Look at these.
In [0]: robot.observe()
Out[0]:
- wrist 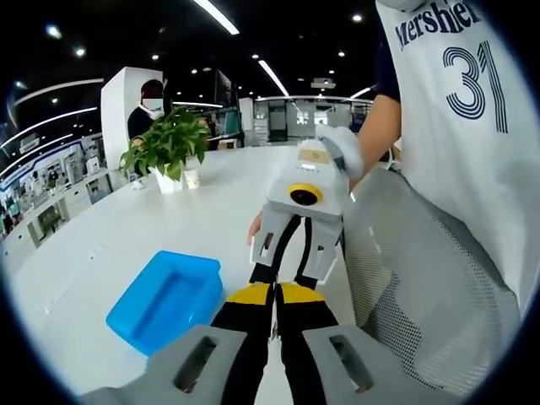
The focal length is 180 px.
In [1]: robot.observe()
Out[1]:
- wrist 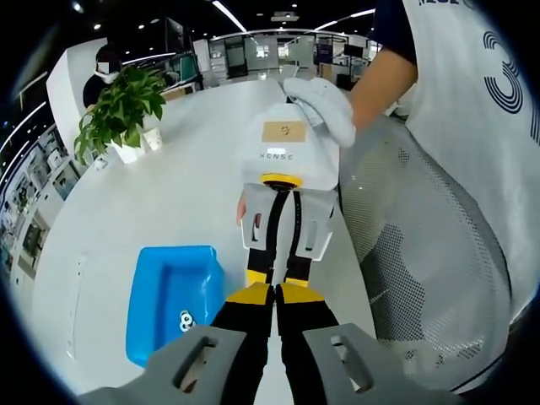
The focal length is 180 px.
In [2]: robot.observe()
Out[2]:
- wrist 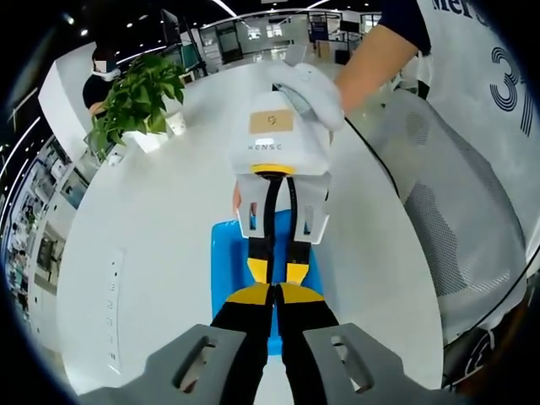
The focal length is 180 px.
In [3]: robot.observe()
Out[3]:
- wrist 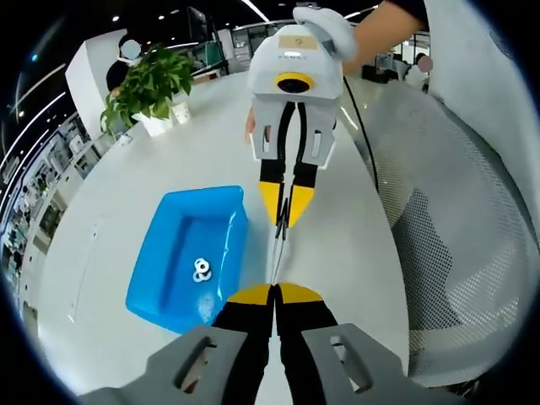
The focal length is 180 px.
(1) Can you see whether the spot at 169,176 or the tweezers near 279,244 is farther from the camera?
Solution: spot at 169,176
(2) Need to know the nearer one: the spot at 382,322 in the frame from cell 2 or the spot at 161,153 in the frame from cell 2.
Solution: spot at 382,322 in the frame from cell 2
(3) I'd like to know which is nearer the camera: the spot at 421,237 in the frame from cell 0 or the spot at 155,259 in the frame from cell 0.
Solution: spot at 421,237 in the frame from cell 0
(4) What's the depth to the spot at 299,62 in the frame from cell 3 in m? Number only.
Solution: 0.08
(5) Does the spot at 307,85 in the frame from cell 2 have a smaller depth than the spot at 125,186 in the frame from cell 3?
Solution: Yep
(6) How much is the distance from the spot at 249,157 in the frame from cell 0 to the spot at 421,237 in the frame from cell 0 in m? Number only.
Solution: 1.15
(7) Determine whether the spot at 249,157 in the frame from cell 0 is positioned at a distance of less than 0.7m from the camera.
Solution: Nope
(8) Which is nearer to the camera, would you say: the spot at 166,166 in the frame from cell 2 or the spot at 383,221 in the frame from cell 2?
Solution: spot at 383,221 in the frame from cell 2
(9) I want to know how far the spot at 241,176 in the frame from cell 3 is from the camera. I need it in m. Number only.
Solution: 0.30
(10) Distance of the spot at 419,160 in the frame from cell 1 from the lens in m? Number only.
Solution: 0.19
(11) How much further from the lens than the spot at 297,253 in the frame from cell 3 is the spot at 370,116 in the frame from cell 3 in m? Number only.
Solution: 0.09
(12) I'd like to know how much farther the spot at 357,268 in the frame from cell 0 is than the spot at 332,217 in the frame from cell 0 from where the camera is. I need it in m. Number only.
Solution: 0.11
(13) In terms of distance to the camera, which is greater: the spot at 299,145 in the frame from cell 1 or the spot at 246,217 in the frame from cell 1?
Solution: spot at 246,217 in the frame from cell 1
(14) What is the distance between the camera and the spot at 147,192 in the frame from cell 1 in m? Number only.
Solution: 0.36
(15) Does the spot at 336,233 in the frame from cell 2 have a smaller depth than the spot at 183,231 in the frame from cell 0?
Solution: Yep
